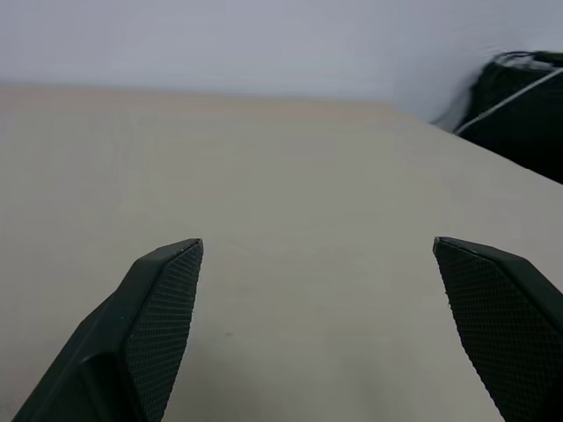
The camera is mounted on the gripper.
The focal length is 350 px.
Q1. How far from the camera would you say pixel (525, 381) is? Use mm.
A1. Around 66 millimeters

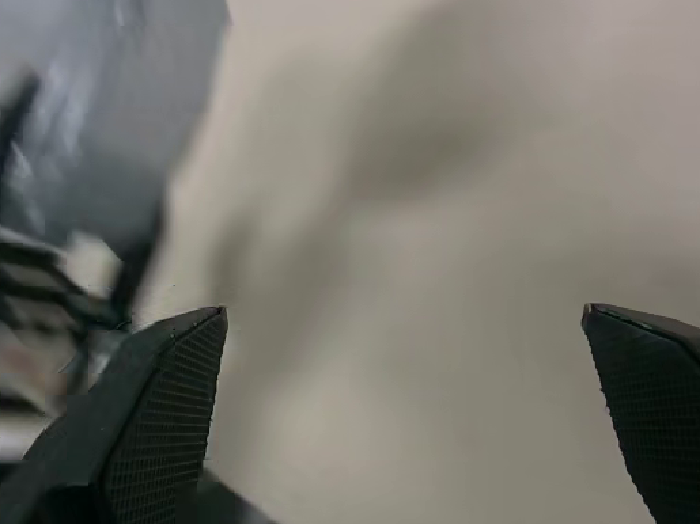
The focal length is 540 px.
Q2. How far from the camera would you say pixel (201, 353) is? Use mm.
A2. Around 88 millimeters

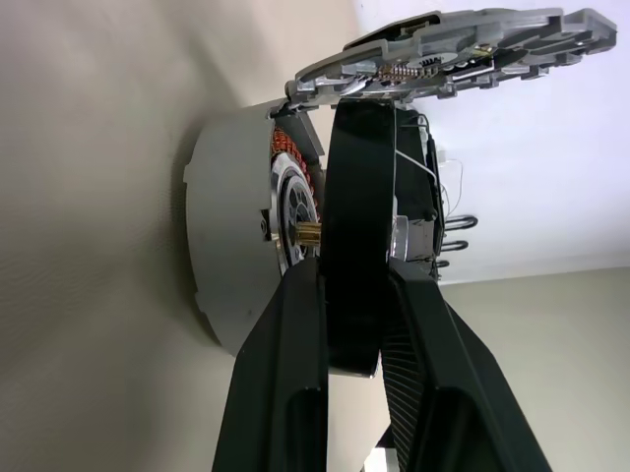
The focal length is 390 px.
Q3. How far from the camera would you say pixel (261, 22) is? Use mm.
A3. Around 198 millimeters

